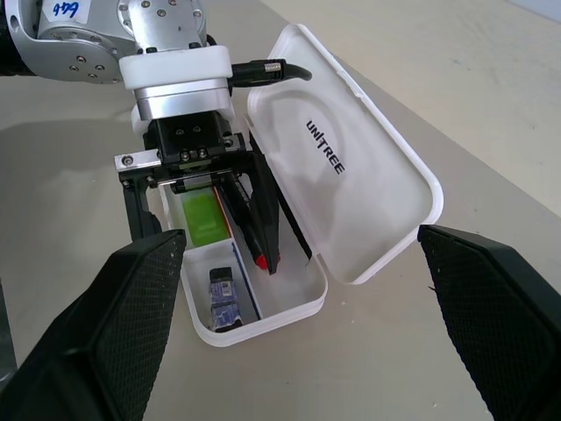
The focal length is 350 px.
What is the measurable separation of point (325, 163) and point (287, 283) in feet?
0.278

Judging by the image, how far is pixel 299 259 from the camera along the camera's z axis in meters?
0.240

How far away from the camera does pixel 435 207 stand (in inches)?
6.57

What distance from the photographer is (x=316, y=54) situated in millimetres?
241

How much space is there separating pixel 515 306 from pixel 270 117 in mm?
246

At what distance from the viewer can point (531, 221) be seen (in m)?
0.275

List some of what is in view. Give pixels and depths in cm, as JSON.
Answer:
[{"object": "open case", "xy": [342, 175], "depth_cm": 22.2}]

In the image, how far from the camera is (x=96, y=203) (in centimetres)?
25.5

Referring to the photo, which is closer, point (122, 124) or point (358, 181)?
point (358, 181)

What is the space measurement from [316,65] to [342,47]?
222 millimetres

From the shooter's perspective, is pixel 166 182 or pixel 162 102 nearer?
pixel 162 102

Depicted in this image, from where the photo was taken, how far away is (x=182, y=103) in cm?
17.7

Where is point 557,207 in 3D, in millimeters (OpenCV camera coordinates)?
(237, -2, 286)

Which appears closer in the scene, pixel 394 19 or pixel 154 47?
pixel 154 47

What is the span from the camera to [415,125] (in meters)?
0.343

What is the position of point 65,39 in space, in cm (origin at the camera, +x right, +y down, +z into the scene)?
(-11.6, -9.4, 18.8)

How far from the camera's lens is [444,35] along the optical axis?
47.1 centimetres

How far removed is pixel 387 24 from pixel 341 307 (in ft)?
1.401
